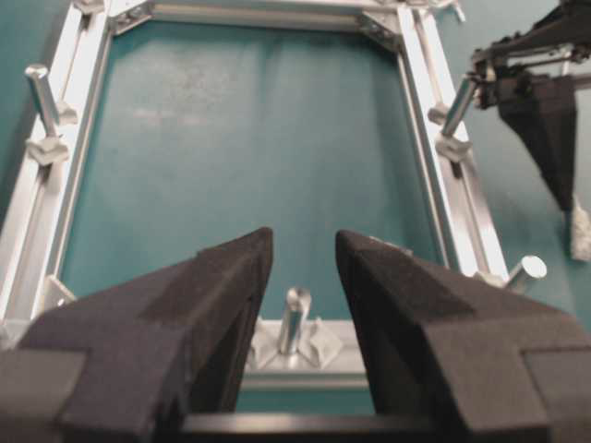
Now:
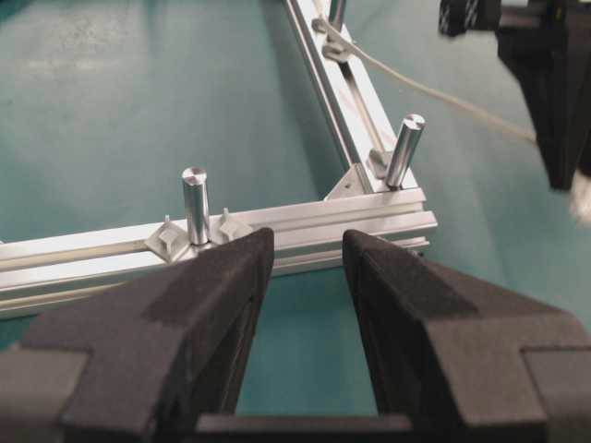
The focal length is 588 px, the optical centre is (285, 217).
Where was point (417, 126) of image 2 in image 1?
[538, 276]
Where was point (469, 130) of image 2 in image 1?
[577, 250]
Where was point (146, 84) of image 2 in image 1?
[249, 150]
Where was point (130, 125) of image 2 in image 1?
[229, 195]
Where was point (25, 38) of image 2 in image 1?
[136, 81]
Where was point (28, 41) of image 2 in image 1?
[139, 86]
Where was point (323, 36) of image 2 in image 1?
[438, 128]
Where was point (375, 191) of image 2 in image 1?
hidden
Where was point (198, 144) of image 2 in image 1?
[293, 225]
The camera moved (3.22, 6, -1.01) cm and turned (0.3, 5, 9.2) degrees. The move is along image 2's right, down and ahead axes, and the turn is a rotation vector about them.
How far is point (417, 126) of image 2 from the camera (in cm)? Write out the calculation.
Match in image 1: (538, 276)
Lens distortion: small
Without the rotation = (538, 276) rotated by (-0.3, -5, -9.2) degrees = (486, 241)
Disparity in y = 241 - 126 = 115 px
Pixels from centre = 241 - 217 = 24 px
Depth = (focal length * move down - pixels from centre * move ahead) / disparity = (588 * 6 - 24 * (-1.01)) / 115 = (3528 - (-24.24)) / 115 = 3552.24 / 115 = 30.9 cm
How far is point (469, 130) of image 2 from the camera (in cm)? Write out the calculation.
Match in image 1: (577, 250)
Lens distortion: small
Without the rotation = (577, 250) rotated by (-0.3, -5, -9.2) degrees = (517, 210)
Disparity in y = 210 - 130 = 80 px
Pixels from centre = 210 - 217 = -7 px
Depth = (focal length * move down - pixels from centre * move ahead) / disparity = (588 * 6 - (-7) * (-1.01)) / 80 = (3528 - 7.07) / 80 = 3520.93 / 80 = 44.0 cm
